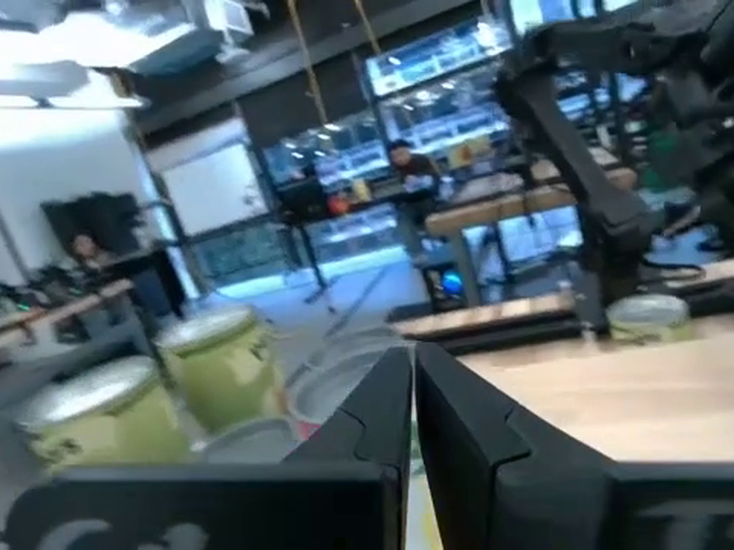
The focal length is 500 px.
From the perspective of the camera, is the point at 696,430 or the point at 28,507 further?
the point at 696,430

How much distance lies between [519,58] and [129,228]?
4.228 m

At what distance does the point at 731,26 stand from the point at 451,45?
4243mm

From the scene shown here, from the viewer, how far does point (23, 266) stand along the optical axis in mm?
3826

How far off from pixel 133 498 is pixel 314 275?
4557mm

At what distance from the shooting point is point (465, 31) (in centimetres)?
421.5

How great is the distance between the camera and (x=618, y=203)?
0.631 m

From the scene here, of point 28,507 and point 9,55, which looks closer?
point 28,507

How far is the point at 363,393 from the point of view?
0.079 metres

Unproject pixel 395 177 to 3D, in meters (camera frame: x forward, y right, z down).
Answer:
(3.729, 0.210, -0.727)

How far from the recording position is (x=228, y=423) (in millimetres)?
313

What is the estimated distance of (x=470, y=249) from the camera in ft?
7.136

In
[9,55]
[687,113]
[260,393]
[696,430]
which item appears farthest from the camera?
[9,55]

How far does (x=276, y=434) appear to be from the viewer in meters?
0.256

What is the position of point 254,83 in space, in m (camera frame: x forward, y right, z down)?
(4.662, -1.063, -1.810)

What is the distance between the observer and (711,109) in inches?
17.56

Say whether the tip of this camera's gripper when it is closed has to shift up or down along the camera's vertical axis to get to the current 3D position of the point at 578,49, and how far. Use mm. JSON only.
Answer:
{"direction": "up", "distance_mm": 293}

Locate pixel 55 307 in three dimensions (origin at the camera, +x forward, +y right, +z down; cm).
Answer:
(321.1, -205.0, 21.7)

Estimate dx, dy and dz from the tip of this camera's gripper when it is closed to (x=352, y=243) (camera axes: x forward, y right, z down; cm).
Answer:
(434.4, -14.2, -29.9)

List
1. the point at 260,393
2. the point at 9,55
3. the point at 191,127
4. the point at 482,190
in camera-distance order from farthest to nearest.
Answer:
the point at 191,127 > the point at 9,55 > the point at 482,190 > the point at 260,393

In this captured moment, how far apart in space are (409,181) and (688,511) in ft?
12.013

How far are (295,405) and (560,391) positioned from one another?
0.605 ft

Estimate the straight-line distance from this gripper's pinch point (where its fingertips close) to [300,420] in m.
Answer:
0.098

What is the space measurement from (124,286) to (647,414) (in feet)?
12.396

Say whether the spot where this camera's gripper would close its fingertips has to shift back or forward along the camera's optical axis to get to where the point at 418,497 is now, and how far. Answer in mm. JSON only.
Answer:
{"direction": "forward", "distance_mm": 145}

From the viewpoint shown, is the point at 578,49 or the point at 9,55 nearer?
the point at 578,49

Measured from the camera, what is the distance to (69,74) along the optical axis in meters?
4.287
